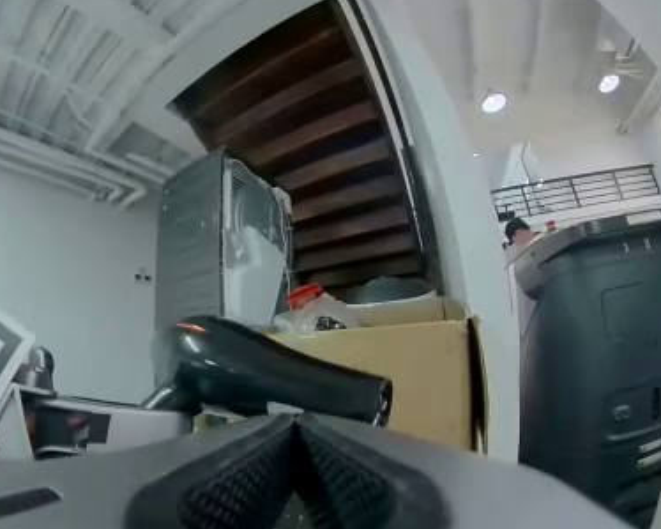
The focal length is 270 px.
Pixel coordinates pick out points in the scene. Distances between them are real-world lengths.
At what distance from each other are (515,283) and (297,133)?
162.0cm

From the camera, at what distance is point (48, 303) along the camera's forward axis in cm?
148.7

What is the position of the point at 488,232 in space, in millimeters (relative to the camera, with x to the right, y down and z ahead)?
(381, -78, 610)

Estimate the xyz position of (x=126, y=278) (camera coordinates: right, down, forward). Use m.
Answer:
(-2.026, 0.124, 2.207)

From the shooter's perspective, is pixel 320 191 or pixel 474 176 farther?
pixel 320 191

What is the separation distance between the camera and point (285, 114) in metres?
1.653

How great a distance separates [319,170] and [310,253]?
0.903m

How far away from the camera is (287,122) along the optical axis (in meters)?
1.732

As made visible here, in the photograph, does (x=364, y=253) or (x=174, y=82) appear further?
(x=364, y=253)

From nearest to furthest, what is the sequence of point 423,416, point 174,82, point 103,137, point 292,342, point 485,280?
point 423,416 → point 292,342 → point 485,280 → point 174,82 → point 103,137

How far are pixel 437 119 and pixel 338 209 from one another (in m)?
1.440

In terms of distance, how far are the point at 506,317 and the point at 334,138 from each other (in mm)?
1584

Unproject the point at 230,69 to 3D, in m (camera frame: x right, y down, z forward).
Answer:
(-0.628, -1.321, 1.502)

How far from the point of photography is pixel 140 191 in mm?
2124

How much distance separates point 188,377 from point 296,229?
7.568 feet

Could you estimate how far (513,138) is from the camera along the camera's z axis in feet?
16.230

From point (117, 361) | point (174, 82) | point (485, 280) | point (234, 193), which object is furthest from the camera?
point (117, 361)

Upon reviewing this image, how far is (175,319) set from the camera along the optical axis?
1.039 metres

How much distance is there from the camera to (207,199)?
109.3 cm

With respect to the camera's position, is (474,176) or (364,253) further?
(364,253)

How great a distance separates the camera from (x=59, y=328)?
5.006ft

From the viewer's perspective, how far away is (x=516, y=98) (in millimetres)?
4298

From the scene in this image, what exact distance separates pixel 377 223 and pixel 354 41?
4.298ft
